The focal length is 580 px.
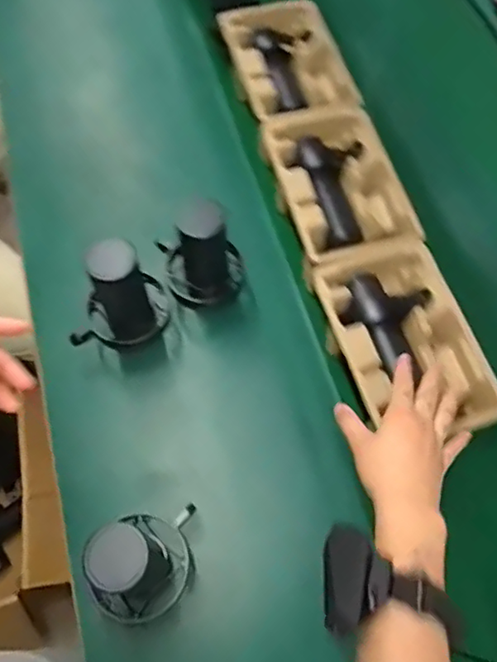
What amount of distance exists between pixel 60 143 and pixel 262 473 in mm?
619

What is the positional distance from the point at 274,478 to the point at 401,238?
0.320 m

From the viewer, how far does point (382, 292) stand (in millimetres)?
680

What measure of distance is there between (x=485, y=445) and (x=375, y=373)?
0.353 meters

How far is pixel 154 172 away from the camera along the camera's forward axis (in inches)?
36.03

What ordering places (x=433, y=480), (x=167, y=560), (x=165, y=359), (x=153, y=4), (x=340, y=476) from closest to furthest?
(x=433, y=480)
(x=167, y=560)
(x=340, y=476)
(x=165, y=359)
(x=153, y=4)

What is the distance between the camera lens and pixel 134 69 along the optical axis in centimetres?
97.6

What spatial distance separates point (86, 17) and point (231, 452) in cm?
80.2

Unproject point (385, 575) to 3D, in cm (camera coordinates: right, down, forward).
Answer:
(9.5, 16.9, 40.0)

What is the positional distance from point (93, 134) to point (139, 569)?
70.6cm

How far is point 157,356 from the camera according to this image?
2.425ft

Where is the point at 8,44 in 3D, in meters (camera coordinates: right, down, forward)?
(-0.397, -0.475, 0.947)

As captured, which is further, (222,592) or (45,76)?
(45,76)

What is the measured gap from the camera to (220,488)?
2.191ft

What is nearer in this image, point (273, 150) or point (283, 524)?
point (283, 524)

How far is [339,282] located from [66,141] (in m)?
0.528

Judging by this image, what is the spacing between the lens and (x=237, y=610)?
2.022ft

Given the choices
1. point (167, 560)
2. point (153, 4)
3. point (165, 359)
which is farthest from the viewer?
point (153, 4)

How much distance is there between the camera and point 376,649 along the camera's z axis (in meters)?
0.379

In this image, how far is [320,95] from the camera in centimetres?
84.0

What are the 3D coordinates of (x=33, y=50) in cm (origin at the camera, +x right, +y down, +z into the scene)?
(-35.9, -47.0, 95.7)

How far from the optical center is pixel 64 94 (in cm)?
95.1

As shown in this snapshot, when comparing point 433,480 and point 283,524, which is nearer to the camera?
point 433,480
